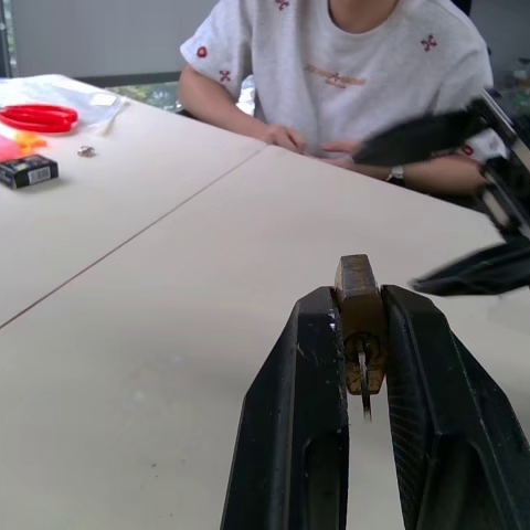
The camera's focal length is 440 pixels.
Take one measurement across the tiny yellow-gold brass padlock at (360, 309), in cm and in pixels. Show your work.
Real span ≈ 3.5 cm
Edge pixels: (353, 255), (372, 394)
Apparent span = √((372 - 353)² + (394 - 255)²) = 140 px
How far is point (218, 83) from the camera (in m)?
0.78
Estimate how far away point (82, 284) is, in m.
0.30
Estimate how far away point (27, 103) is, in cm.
50.8
